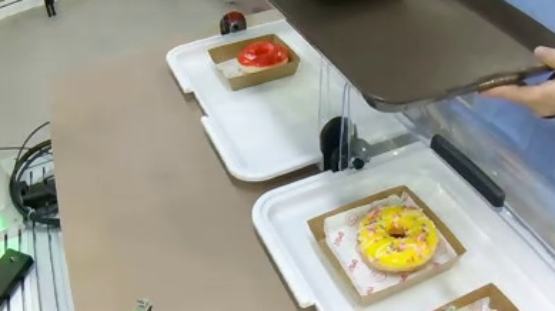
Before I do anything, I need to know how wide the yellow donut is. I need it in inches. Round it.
Approximately 4in.
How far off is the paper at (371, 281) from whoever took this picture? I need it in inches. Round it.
Its depth is about 22in.
